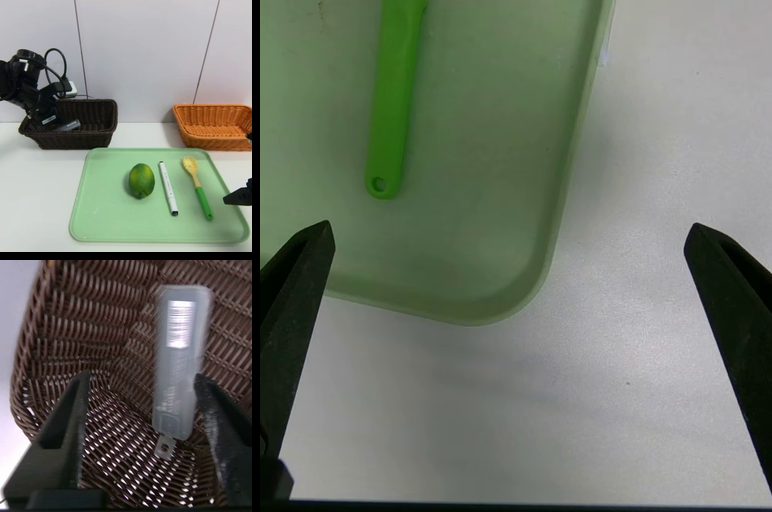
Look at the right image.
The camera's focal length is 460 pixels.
What's nearer the camera in this picture, pixel (517, 291) or pixel (743, 390)?
Pixel (743, 390) is in front.
Can you tell how far pixel (331, 312) is from the camera?
Looks like 0.209 m.
i need the depth for pixel (306, 49)
Roughly 0.179 m from the viewpoint.
